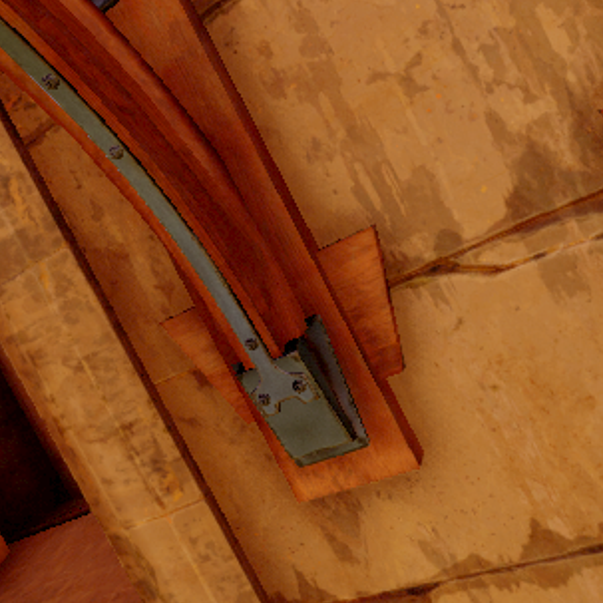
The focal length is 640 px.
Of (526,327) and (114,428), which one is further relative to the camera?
(114,428)

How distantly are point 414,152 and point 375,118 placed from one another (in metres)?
0.11

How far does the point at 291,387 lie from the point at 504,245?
0.52m

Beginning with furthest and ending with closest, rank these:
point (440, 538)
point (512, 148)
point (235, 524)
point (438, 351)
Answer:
point (235, 524)
point (440, 538)
point (438, 351)
point (512, 148)

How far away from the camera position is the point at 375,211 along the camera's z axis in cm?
133

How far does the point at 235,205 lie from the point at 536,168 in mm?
586

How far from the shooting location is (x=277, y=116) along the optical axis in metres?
1.33

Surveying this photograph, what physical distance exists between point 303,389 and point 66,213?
0.76m

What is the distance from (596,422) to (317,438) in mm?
559

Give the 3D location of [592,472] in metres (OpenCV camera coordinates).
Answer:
(0.58, 0.34, 1.37)

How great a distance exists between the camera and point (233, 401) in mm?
1544

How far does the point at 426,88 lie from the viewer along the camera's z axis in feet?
4.03

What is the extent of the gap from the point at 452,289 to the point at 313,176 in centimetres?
37

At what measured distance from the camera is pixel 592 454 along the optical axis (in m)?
1.36

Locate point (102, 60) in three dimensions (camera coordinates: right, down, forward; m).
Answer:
(-0.36, -0.44, 1.10)

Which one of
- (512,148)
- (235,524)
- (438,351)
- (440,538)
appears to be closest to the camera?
(512,148)

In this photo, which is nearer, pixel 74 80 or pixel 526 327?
pixel 74 80

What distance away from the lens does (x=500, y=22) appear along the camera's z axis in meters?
1.15

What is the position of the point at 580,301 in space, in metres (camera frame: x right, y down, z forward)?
(0.53, -0.01, 1.27)

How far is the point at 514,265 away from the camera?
50.6 inches

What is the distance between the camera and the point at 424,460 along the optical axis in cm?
148

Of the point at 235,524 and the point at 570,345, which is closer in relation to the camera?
the point at 570,345

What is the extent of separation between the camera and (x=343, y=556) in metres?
1.62
